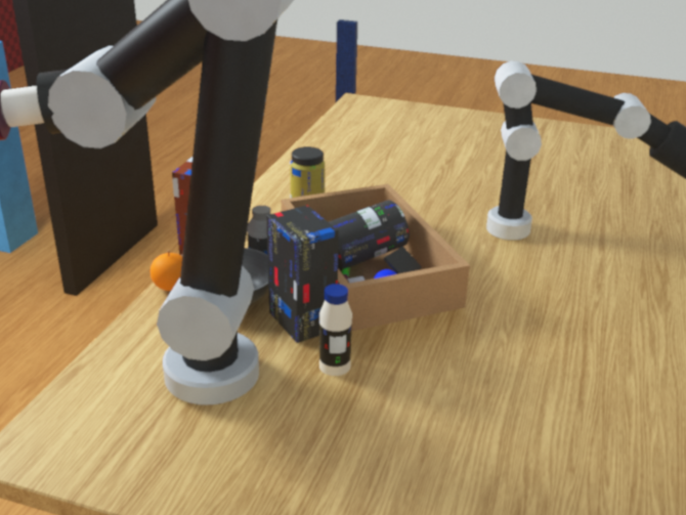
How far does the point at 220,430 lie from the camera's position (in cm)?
98.9

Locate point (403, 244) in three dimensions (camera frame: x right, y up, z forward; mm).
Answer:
(99, 22, 1310)

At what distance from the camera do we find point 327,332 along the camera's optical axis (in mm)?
1052

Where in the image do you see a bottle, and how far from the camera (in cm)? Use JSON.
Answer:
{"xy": [335, 331], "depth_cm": 104.8}

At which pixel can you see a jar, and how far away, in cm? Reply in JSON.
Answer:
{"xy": [370, 233], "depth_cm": 127.3}

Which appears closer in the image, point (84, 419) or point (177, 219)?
point (84, 419)

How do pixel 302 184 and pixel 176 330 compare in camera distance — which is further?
pixel 302 184

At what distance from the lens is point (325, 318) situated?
1.046m

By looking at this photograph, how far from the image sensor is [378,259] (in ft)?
4.420

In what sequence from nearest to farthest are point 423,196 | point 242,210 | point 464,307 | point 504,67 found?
point 242,210 → point 464,307 → point 504,67 → point 423,196

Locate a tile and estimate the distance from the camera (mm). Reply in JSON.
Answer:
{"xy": [401, 261], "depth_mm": 1253}

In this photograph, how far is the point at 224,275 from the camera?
3.157 feet

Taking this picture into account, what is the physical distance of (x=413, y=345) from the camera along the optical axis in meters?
1.147

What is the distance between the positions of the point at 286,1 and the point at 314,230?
0.365 meters

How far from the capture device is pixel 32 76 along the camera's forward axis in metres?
2.476

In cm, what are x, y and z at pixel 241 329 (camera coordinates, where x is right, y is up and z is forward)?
(-14.8, -10.4, 117.3)

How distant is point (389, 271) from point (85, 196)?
186.5 cm

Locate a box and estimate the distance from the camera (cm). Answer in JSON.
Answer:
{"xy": [300, 268], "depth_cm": 108.6}

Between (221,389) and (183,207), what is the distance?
0.347 metres

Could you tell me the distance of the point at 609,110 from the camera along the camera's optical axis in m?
1.339

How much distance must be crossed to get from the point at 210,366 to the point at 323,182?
19.27 inches
